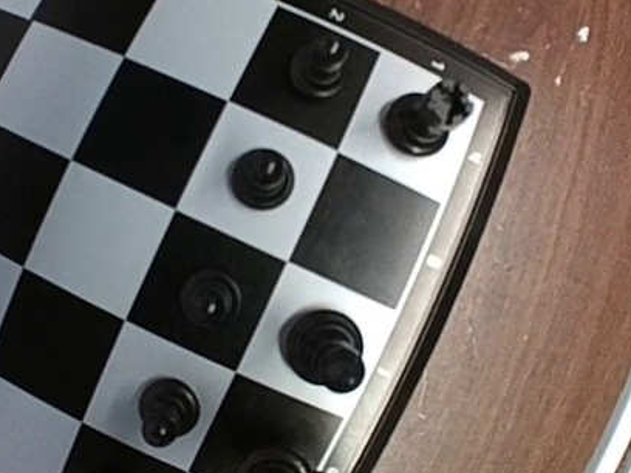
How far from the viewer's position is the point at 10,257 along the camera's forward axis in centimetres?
12.2

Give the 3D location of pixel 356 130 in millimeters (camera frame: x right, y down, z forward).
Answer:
(11, -28, 136)

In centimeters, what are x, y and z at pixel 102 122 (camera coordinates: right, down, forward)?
(-5.5, -3.0, 12.6)

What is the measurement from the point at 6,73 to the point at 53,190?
0.04m

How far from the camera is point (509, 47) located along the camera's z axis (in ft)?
0.53

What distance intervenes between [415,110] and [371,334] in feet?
0.19

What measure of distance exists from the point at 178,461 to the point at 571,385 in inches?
5.10

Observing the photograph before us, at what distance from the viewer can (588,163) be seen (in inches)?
6.46

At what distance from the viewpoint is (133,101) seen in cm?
12.8

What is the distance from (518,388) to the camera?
15.8 cm

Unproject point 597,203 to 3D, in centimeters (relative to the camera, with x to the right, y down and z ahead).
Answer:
(9.9, -1.1, 16.4)

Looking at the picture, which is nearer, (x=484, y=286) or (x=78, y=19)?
(x=78, y=19)

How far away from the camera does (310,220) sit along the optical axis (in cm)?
13.3

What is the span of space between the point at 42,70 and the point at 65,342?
0.07 meters

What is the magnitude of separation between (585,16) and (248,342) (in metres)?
0.17

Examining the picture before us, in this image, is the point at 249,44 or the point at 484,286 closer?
the point at 249,44

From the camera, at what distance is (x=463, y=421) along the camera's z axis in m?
0.15

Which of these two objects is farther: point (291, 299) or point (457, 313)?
point (457, 313)

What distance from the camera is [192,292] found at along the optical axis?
0.12m

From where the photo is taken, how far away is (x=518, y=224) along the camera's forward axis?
0.523 feet

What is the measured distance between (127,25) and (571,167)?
14.7 cm
